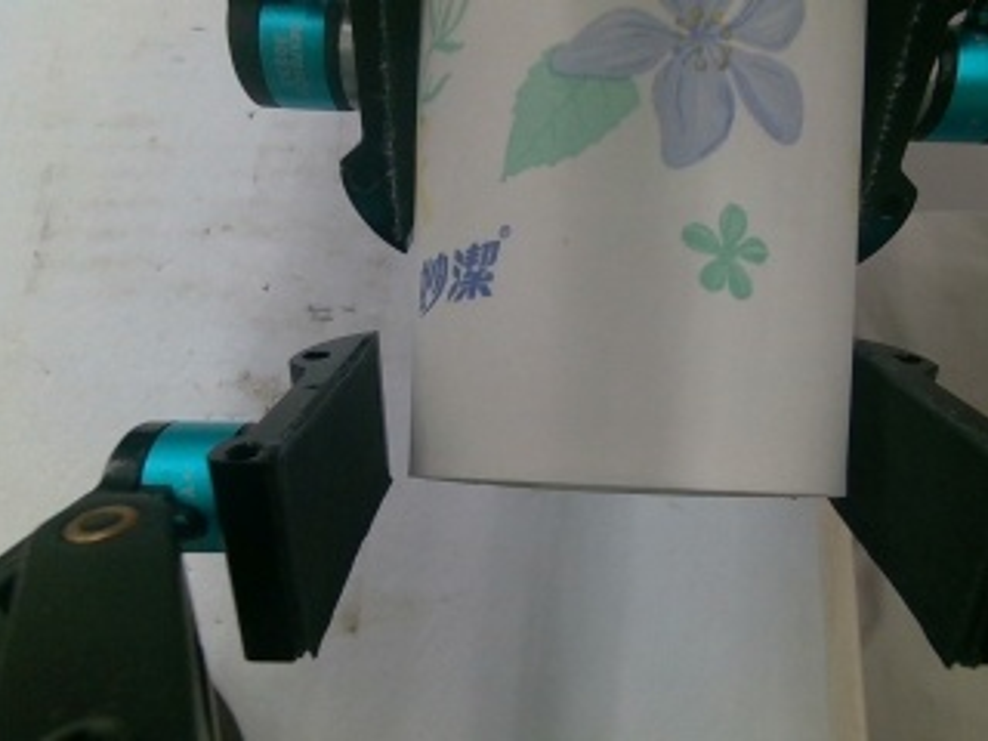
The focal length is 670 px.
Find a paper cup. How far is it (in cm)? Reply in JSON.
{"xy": [640, 134], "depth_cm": 5.7}
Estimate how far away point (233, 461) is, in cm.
6.8
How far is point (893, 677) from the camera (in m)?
0.32
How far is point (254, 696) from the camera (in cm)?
19.0
